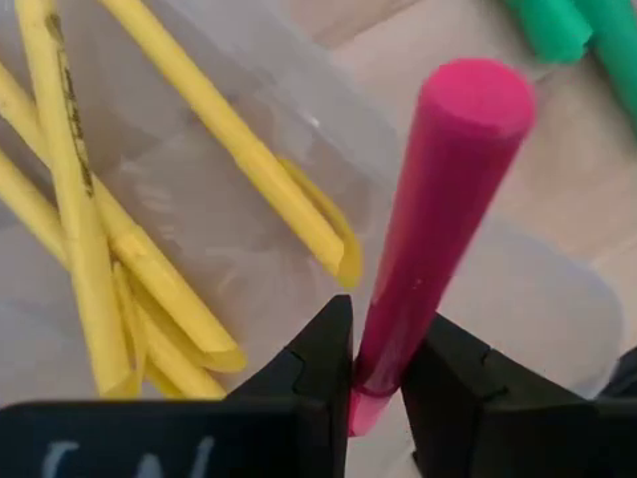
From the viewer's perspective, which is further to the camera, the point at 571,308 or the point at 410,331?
the point at 571,308

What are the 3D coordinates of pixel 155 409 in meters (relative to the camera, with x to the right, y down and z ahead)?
(-0.013, 0.014, 0.036)

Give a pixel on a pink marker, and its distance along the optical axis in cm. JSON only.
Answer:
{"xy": [431, 227], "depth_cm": 4.7}

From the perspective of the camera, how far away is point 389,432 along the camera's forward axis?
21.0cm

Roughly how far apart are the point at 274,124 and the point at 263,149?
0.019 m

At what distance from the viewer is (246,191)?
162 mm

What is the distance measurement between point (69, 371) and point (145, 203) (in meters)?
0.073

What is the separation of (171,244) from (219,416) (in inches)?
5.39

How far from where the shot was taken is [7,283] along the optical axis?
154 millimetres

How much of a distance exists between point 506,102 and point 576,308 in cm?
21.4

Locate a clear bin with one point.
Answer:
(532,312)

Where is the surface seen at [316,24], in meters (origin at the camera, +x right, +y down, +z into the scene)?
(-0.001, -0.075, 0.151)

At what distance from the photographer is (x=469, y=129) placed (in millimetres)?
38

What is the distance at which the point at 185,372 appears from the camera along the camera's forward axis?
0.163 metres

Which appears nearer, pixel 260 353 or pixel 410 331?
pixel 410 331

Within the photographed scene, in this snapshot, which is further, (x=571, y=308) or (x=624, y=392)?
(x=624, y=392)

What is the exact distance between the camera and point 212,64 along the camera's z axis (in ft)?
0.485

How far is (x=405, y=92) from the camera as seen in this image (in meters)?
0.164

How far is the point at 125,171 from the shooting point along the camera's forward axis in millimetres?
152
